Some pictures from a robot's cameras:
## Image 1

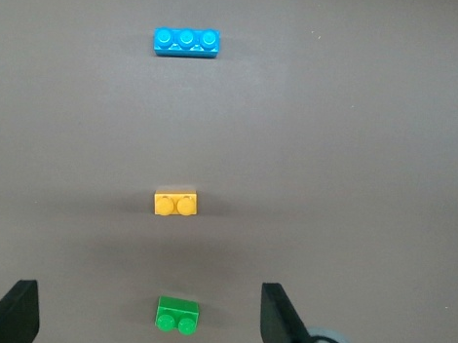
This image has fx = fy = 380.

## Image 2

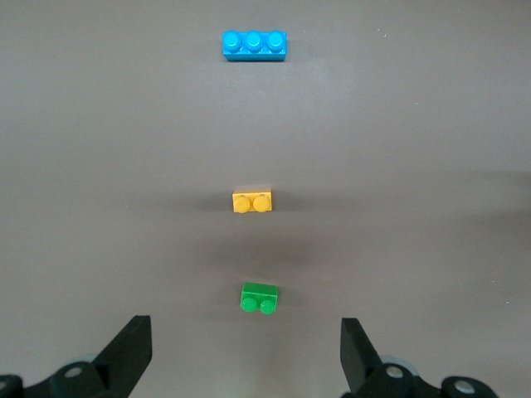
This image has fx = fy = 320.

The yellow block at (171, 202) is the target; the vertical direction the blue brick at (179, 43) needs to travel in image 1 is down.
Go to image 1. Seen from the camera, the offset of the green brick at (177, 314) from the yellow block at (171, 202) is 1.0cm right, 17.1cm down and 1.7cm forward.
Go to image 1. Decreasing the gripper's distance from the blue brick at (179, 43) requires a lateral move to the right.
